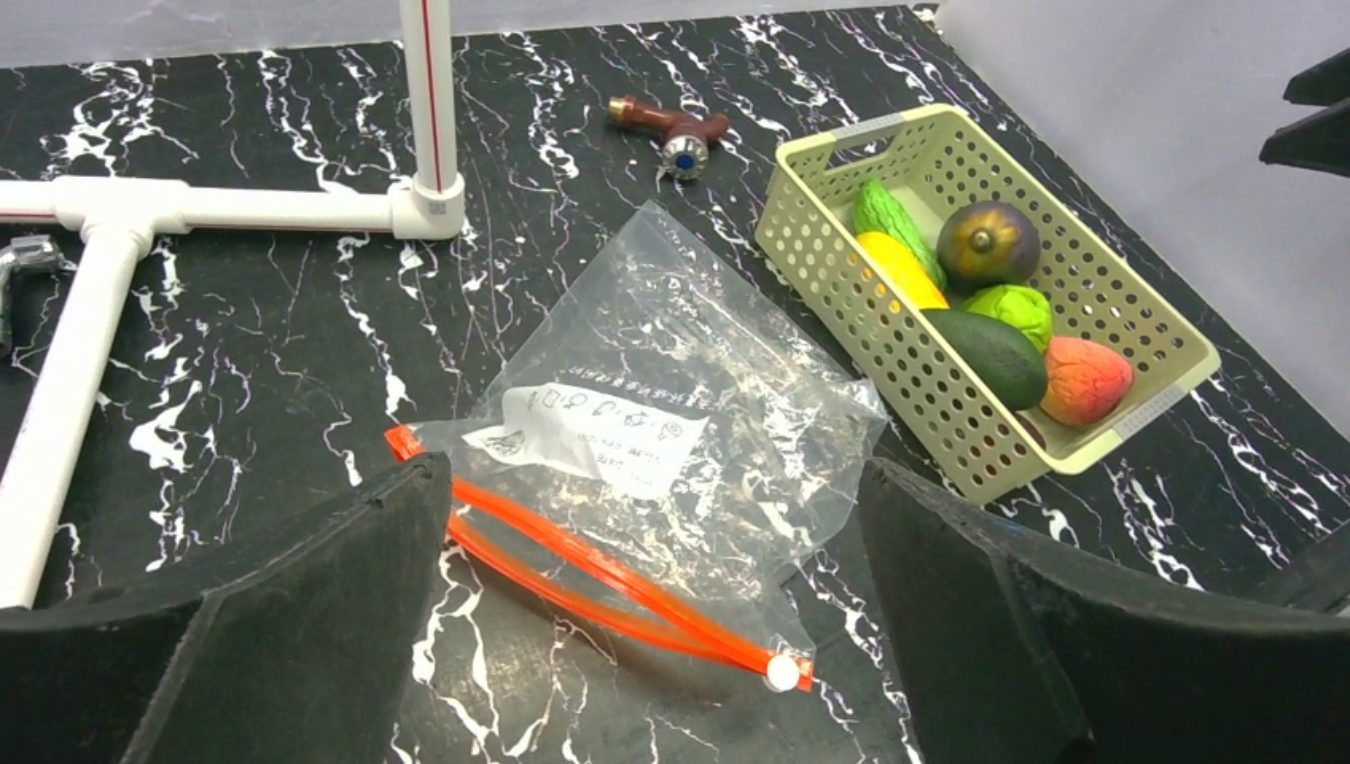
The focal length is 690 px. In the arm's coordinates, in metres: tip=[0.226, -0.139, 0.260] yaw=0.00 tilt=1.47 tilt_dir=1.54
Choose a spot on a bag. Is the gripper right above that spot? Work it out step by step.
Bag: at (658, 449)
Spot straight below the gripper: (551, 685)
Error right in the image: about 0.036 m
Error up in the image: about 0.091 m
Image right, in the arm's axes = (cos(yaw), sin(yaw)) = (cos(0.00), sin(0.00)) = (1.000, 0.000)
Image up, in the arm's axes = (-sin(yaw), cos(yaw)) = (0.000, 1.000)
Move = error right * image right + error up * image up = 0.036 * (1.000, 0.000) + 0.091 * (0.000, 1.000) = (0.036, 0.091) m
Target = tip + move = (0.226, -0.139) + (0.036, 0.091) = (0.262, -0.048) m
Distance to move = sqrt(0.036^2 + 0.091^2) = 0.098 m
Lined up (within 0.02 m)? 0.098 >= 0.02, so no
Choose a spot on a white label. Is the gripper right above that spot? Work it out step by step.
White label: at (578, 430)
Spot straight below the gripper: (551, 685)
Error right in the image: about -0.002 m
Error up in the image: about 0.104 m
Image right, in the arm's axes = (cos(yaw), sin(yaw)) = (cos(0.00), sin(0.00)) = (1.000, 0.000)
Image up, in the arm's axes = (-sin(yaw), cos(yaw)) = (0.000, 1.000)
Move = error right * image right + error up * image up = -0.002 * (1.000, 0.000) + 0.104 * (0.000, 1.000) = (-0.002, 0.104) m
Target = tip + move = (0.226, -0.139) + (-0.002, 0.104) = (0.224, -0.035) m
Distance to move = sqrt((-0.002)^2 + 0.104^2) = 0.104 m
Lined up (within 0.02 m)? 0.104 >= 0.02, so no
